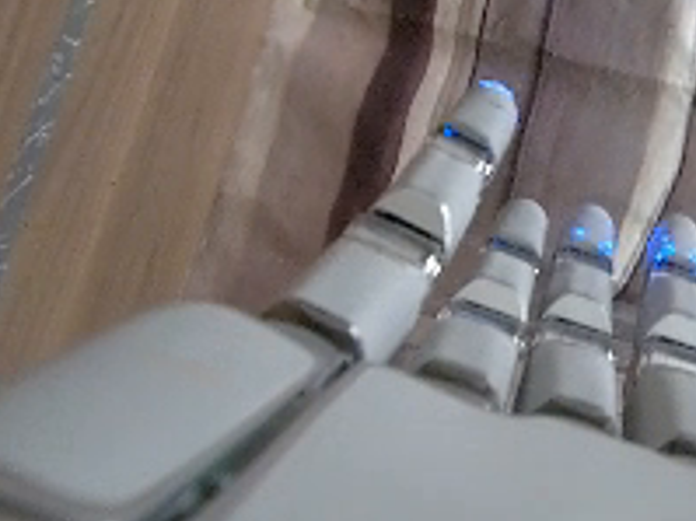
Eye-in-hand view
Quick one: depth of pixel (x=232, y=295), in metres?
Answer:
0.607 m or so.
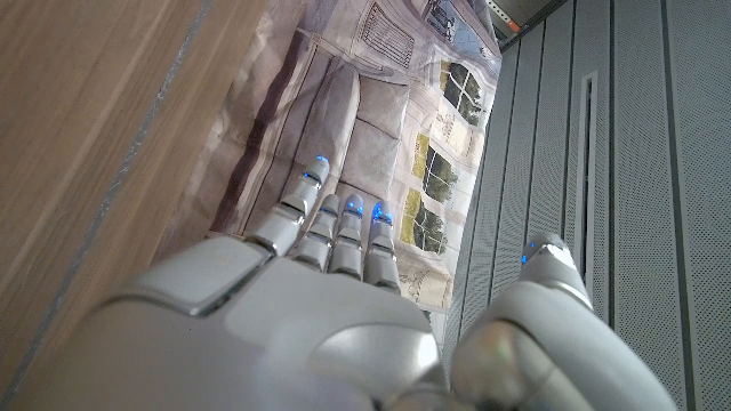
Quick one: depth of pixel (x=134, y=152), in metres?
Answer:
0.333 m or so.
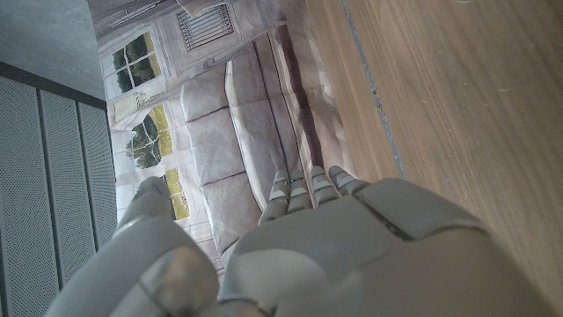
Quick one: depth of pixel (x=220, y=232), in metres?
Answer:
0.576 m or so.
